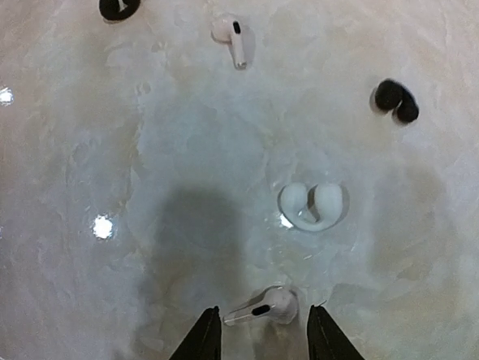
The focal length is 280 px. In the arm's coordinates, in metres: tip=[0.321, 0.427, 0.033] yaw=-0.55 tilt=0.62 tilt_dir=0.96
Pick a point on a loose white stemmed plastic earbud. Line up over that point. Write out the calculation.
Loose white stemmed plastic earbud: at (268, 304)
Going straight down, the gripper lands at: (263, 310)
Offset right in the image ≈ 0.003 m
Offset up in the image ≈ 0.002 m
Image right, in the arm's axes = (cos(yaw), sin(yaw)) = (cos(-0.55), sin(-0.55)) = (0.853, -0.523)
Image up, in the arm's axes = (-sin(yaw), cos(yaw)) = (0.523, 0.853)
Move = offset right × image right + offset up × image up = 0.003 × (0.853, -0.523) + 0.002 × (0.523, 0.853) = (0.004, 0.000) m
Target = tip + move = (0.321, 0.427) + (0.004, 0.000) = (0.325, 0.427) m
Length of the move = √(0.004² + 0.000²) = 0.004 m
Lined up before the move (within 0.02 m)? 0.004 < 0.02, so yes
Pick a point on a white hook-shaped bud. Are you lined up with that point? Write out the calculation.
White hook-shaped bud: at (328, 202)
Going straight down, the gripper lands at: (263, 310)
Offset right in the image ≈ 0.033 m
Offset up in the image ≈ 0.046 m
Image right, in the arm's axes = (cos(yaw), sin(yaw)) = (cos(-0.55), sin(-0.55)) = (0.853, -0.523)
Image up, in the arm's axes = (-sin(yaw), cos(yaw)) = (0.523, 0.853)
Move = offset right × image right + offset up × image up = 0.033 × (0.853, -0.523) + 0.046 × (0.523, 0.853) = (0.052, 0.022) m
Target = tip + move = (0.321, 0.427) + (0.052, 0.022) = (0.373, 0.449) m
Length of the move = √(0.052² + 0.022²) = 0.056 m
Lined up (within 0.02 m)? 0.056 ≥ 0.02, so no
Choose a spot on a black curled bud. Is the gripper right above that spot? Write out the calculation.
Black curled bud: at (395, 100)
Going straight down, the gripper lands at: (263, 310)
Offset right in the image ≈ 0.071 m
Offset up in the image ≈ 0.095 m
Image right, in the arm's axes = (cos(yaw), sin(yaw)) = (cos(-0.55), sin(-0.55)) = (0.853, -0.523)
Image up, in the arm's axes = (-sin(yaw), cos(yaw)) = (0.523, 0.853)
Move = offset right × image right + offset up × image up = 0.071 × (0.853, -0.523) + 0.095 × (0.523, 0.853) = (0.110, 0.044) m
Target = tip + move = (0.321, 0.427) + (0.110, 0.044) = (0.431, 0.471) m
Length of the move = √(0.110² + 0.044²) = 0.118 m
Lined up (within 0.02 m)? 0.118 ≥ 0.02, so no
